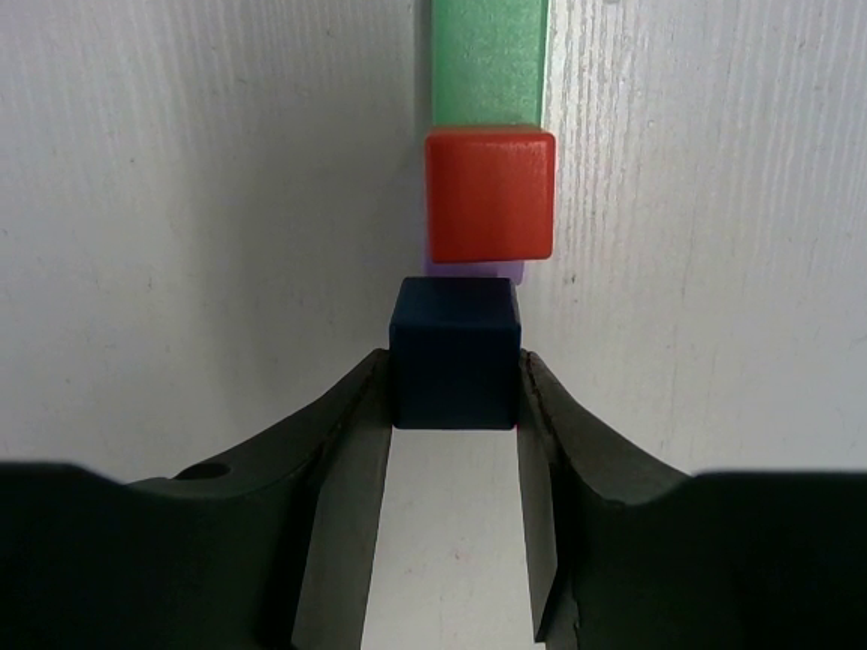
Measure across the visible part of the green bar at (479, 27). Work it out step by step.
True size ≈ 2.9 cm
Opposite edges: (433, 27), (546, 27)
Apparent size = 546 - 433 = 113 px
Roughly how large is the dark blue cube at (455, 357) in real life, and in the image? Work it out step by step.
True size ≈ 3.9 cm
Opposite edges: (455, 278), (455, 428)
Apparent size = 428 - 278 = 150 px
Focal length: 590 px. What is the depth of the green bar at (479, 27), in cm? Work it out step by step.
Distance = focal length * true size / apparent size = 590 * 2.9 / 113 = 15.1 cm
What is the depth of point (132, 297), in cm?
20.1
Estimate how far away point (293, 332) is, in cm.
20.8
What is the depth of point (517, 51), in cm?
15.4
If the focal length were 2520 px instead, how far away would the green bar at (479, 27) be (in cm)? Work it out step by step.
Distance = focal length * true size / apparent size = 2520 * 2.9 / 113 = 64.7 cm
